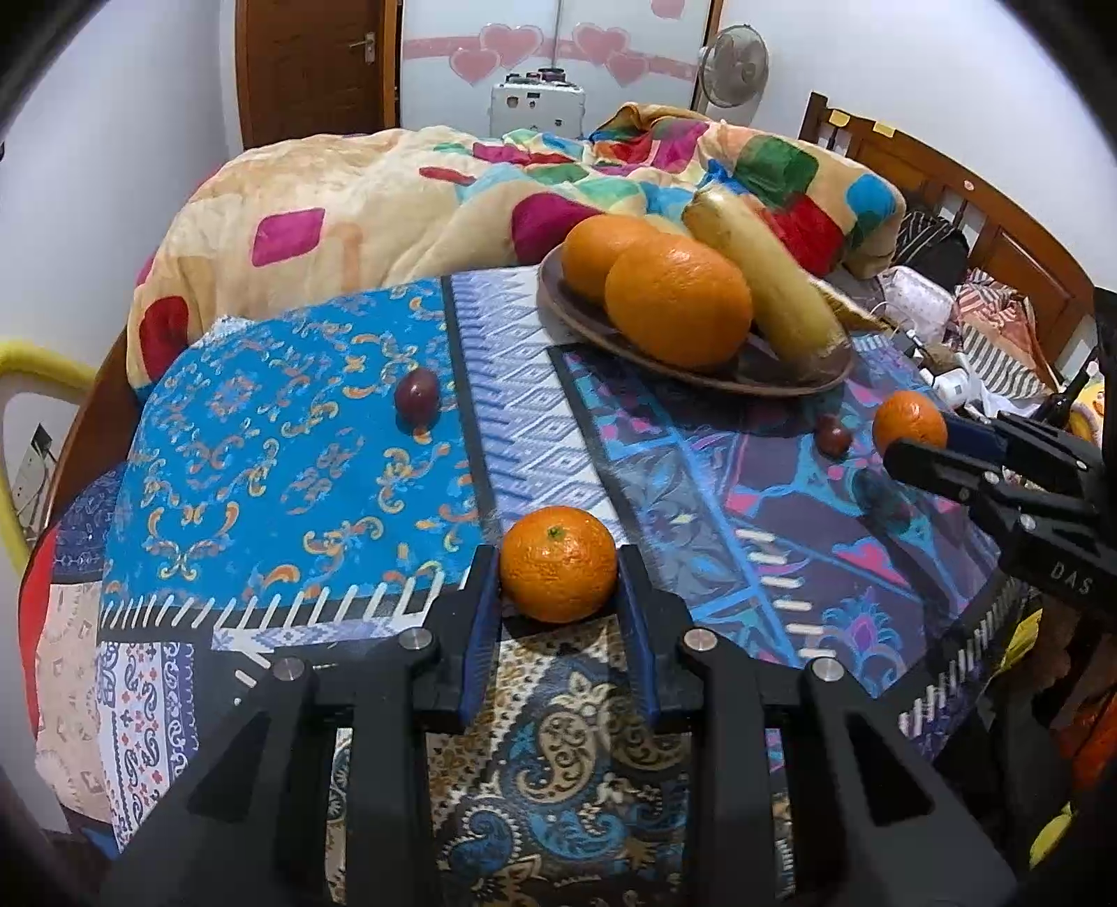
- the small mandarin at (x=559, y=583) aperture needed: 32 mm
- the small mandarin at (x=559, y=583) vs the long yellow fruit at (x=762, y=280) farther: the long yellow fruit
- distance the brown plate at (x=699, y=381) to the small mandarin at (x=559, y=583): 108 mm
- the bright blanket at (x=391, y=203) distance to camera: 410 mm
